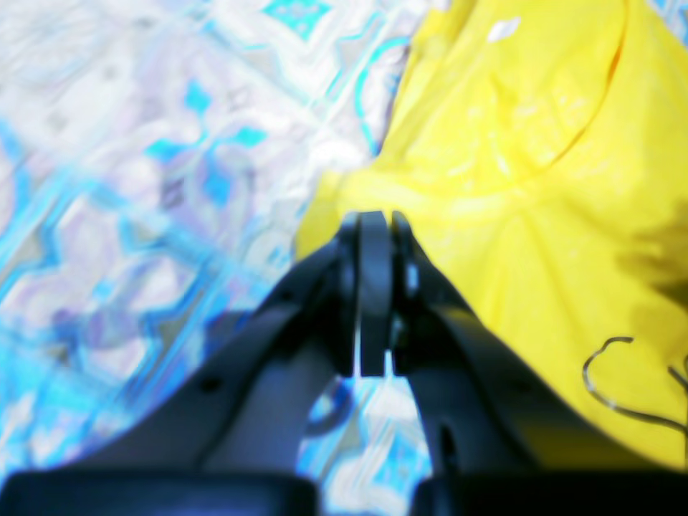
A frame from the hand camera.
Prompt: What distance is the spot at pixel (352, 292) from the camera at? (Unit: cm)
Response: 9.5 cm

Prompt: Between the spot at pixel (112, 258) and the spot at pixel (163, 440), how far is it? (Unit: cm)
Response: 17.0 cm

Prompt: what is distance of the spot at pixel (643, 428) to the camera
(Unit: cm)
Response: 21.7 cm

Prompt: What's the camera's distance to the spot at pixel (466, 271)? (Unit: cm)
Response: 20.6 cm

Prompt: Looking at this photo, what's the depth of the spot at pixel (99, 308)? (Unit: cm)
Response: 19.8 cm

